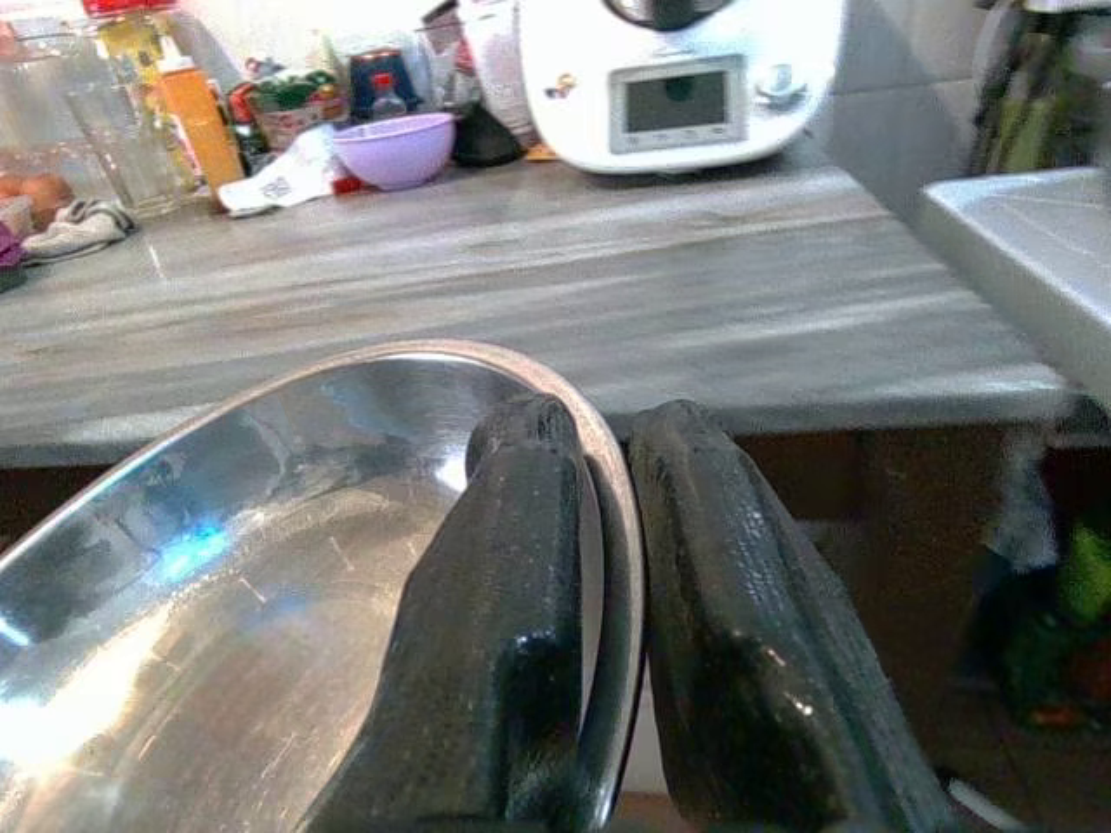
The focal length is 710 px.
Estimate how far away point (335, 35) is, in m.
0.854
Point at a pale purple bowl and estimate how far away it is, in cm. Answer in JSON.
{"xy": [394, 155], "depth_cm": 74.5}
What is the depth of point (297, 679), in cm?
15.3
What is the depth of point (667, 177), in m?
0.649
